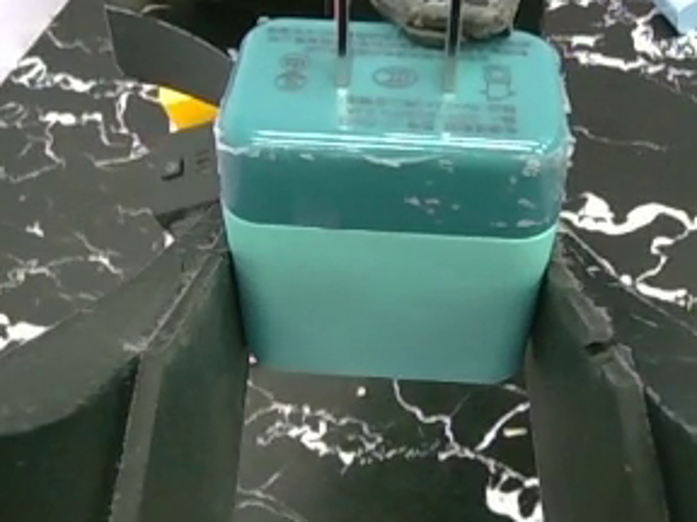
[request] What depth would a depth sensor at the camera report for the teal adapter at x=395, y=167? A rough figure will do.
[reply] 11 cm
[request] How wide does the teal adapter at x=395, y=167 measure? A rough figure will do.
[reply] 4 cm
